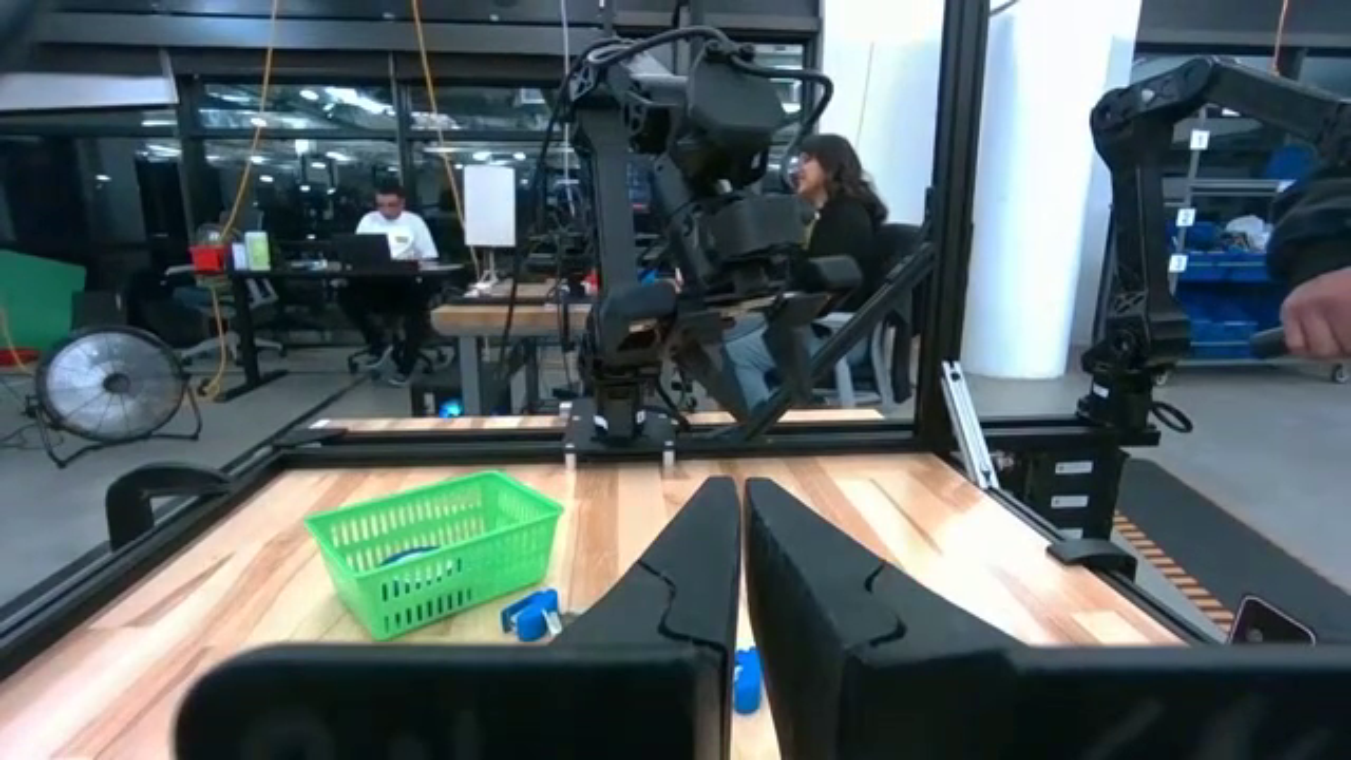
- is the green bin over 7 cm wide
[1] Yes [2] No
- [1] Yes
